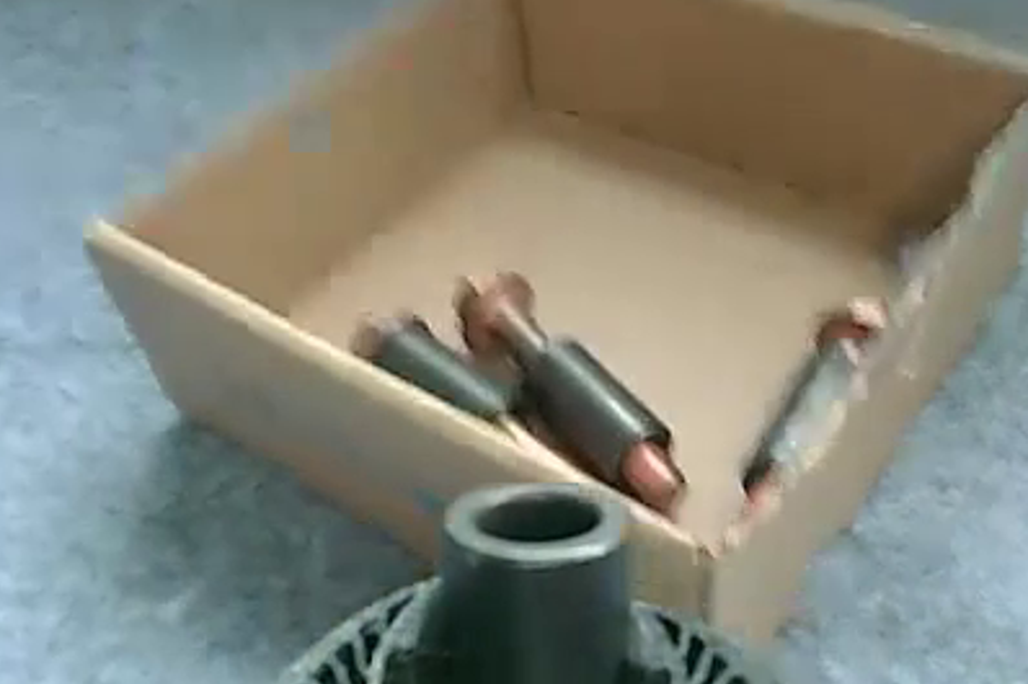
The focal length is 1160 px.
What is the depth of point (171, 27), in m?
0.416
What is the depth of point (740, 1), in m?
0.287
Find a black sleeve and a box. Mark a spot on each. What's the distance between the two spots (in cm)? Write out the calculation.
Black sleeve: pixel (533, 672), depth ≈ 10.8 cm
Box: pixel (298, 414), depth ≈ 23.1 cm
Gap across the image ≈ 5.9 cm
Depth gap = 23.1 - 10.8 = 12.3 cm
Distance = √(gap across the image² + depth gap²) = √(5.9² + 12.3²) = 13.6 cm
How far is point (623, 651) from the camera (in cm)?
11.3
